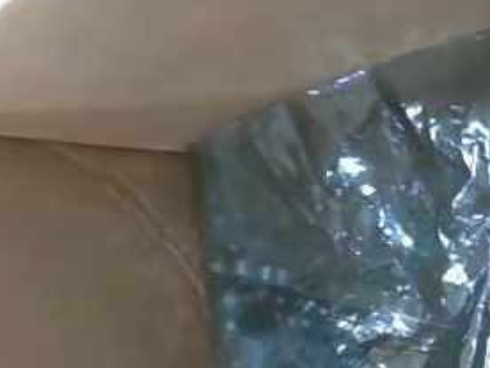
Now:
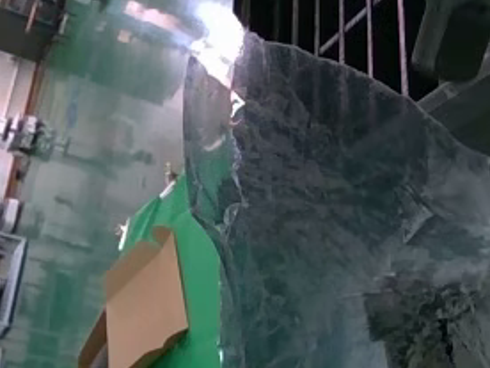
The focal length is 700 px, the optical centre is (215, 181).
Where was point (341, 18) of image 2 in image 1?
out of view
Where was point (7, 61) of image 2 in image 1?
out of view
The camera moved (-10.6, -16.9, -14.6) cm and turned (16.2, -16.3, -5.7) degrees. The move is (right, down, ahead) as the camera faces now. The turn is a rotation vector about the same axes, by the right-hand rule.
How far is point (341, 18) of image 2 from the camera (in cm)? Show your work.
Match in image 1: out of view, so can't triangulate
Depth by eye ≈ 62.6 cm
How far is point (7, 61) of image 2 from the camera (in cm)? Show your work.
Match in image 1: out of view, so can't triangulate
Depth by eye ≈ 847.0 cm
